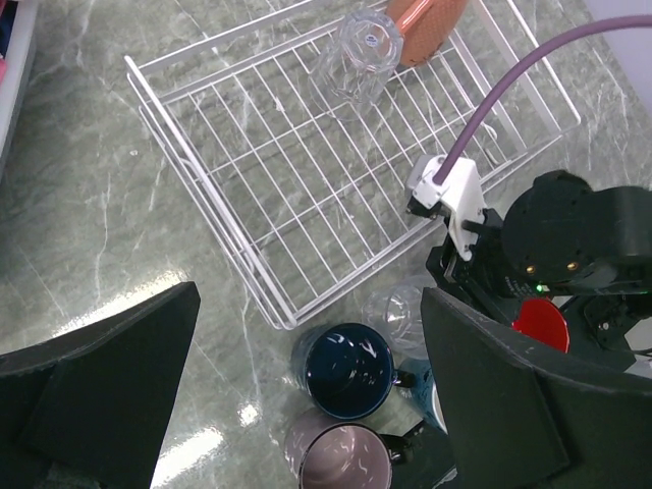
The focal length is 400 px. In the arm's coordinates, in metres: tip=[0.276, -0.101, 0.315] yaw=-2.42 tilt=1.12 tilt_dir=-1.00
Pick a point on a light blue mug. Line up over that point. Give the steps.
Light blue mug: at (422, 396)
Spot straight below the gripper: (242, 319)
Offset right in the image ≈ 0.170 m
Offset up in the image ≈ -0.073 m
Image right, in the arm's axes = (cos(yaw), sin(yaw)) = (cos(-2.42), sin(-2.42)) = (-0.751, -0.661)
Image up, in the arm's axes = (-sin(yaw), cos(yaw)) = (0.661, -0.751)
Move = offset right × image right + offset up × image up = 0.170 × (-0.751, -0.661) + (-0.073) × (0.661, -0.751) = (-0.176, -0.058) m
New position = tip + move = (0.276, -0.101) + (-0.176, -0.058) = (0.100, -0.159) m
Length of the move = √((-0.176)² + (-0.058)²) = 0.185 m
Already lined up (within 0.02 m)? 0.185 ≥ 0.02, so no
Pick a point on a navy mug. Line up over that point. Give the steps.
Navy mug: at (342, 362)
Spot straight below the gripper: (242, 319)
Offset right in the image ≈ 0.108 m
Offset up in the image ≈ -0.044 m
Image right, in the arm's axes = (cos(yaw), sin(yaw)) = (cos(-2.42), sin(-2.42)) = (-0.751, -0.661)
Image up, in the arm's axes = (-sin(yaw), cos(yaw)) = (0.661, -0.751)
Move = offset right × image right + offset up × image up = 0.108 × (-0.751, -0.661) + (-0.044) × (0.661, -0.751) = (-0.110, -0.038) m
New position = tip + move = (0.276, -0.101) + (-0.110, -0.038) = (0.166, -0.139) m
Length of the move = √((-0.110)² + (-0.038)²) = 0.116 m
Already lined up (within 0.02 m)? 0.116 ≥ 0.02, so no
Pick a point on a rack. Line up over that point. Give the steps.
Rack: at (297, 191)
Spot straight below the gripper: (242, 319)
Offset right in the image ≈ 0.057 m
Offset up in the image ≈ 0.152 m
Image right, in the arm's axes = (cos(yaw), sin(yaw)) = (cos(-2.42), sin(-2.42)) = (-0.751, -0.661)
Image up, in the arm's axes = (-sin(yaw), cos(yaw)) = (0.661, -0.751)
Move = offset right × image right + offset up × image up = 0.057 × (-0.751, -0.661) + 0.152 × (0.661, -0.751) = (0.058, -0.152) m
New position = tip + move = (0.276, -0.101) + (0.058, -0.152) = (0.334, -0.253) m
Length of the move = √(0.058² + (-0.152)²) = 0.163 m
Already lined up (within 0.02 m)? 0.163 ≥ 0.02, so no
